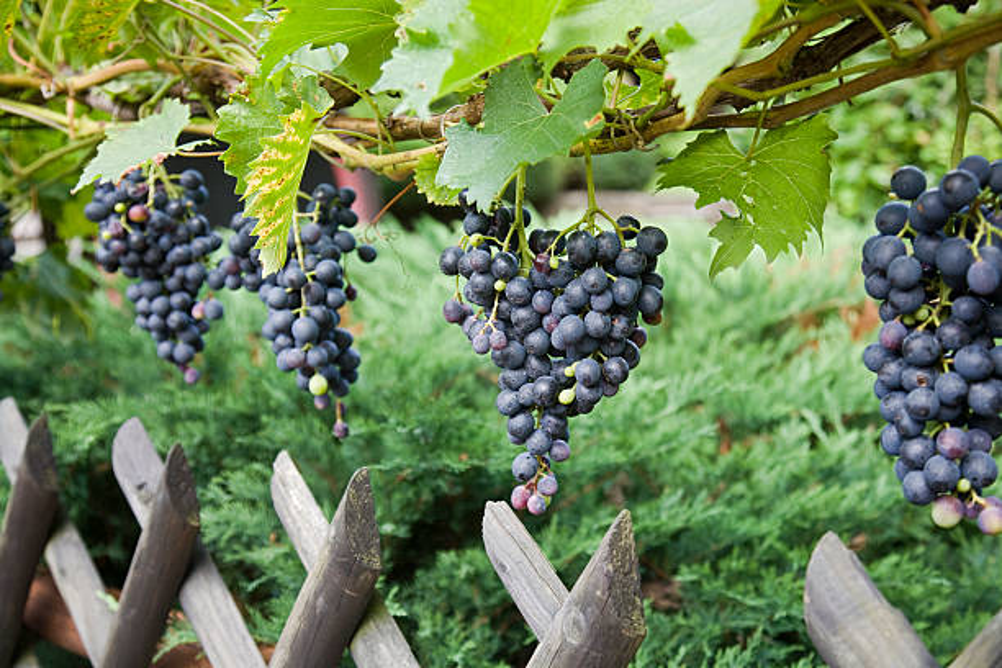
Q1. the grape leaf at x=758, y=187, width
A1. 4.2 inches

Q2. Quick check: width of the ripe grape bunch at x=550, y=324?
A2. 4.9 inches

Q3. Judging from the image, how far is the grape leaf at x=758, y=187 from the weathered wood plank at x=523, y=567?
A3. 12.2 inches

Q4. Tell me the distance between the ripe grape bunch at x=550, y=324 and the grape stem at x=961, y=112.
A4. 9.8 inches

